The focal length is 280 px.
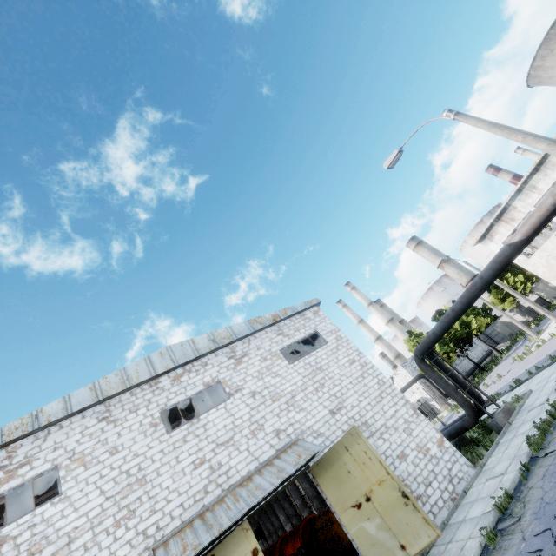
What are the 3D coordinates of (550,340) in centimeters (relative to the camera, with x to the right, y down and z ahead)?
(2264, 524, 2311)

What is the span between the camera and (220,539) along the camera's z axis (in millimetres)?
9336

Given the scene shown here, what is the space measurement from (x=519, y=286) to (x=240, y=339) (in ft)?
154

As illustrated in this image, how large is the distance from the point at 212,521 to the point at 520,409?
15.9 m

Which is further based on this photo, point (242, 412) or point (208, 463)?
point (242, 412)

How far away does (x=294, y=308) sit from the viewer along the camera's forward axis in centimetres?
1741

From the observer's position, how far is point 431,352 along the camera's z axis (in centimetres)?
1716

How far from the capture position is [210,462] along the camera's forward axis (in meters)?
10.9

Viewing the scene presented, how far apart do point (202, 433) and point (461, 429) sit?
14.2 metres

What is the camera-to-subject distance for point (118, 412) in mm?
11641

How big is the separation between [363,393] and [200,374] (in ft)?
27.2

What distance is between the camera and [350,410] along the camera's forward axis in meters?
13.5

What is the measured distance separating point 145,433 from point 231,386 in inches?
154

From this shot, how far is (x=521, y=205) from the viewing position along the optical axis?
25.8m

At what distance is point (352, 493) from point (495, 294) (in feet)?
153

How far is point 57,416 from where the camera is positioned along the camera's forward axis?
1088cm

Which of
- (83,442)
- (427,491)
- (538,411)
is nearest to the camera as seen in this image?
(83,442)

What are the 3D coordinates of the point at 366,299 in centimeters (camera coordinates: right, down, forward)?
(2262, 546, 7131)

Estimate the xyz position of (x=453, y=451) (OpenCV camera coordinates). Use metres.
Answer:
(8.10, 8.02, 12.87)

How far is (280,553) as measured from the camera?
25.2 meters

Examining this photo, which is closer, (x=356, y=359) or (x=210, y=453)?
(x=210, y=453)

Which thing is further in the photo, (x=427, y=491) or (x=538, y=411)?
(x=538, y=411)

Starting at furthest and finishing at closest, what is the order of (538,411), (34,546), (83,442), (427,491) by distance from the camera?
(538,411), (427,491), (83,442), (34,546)
